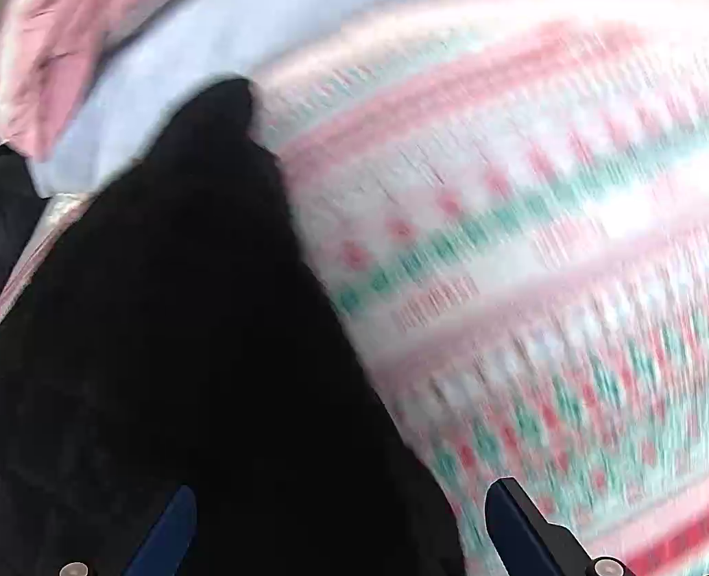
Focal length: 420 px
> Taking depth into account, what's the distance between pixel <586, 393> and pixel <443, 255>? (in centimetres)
Roughly 9.2 centimetres
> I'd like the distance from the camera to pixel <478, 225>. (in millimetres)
Roughly 200 millimetres
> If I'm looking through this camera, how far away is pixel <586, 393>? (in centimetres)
Roughly 14.1 centimetres
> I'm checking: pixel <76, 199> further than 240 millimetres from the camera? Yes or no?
Yes
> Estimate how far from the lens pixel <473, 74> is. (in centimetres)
Roughly 26.2 centimetres
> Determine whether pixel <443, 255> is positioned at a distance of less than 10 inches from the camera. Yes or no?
Yes
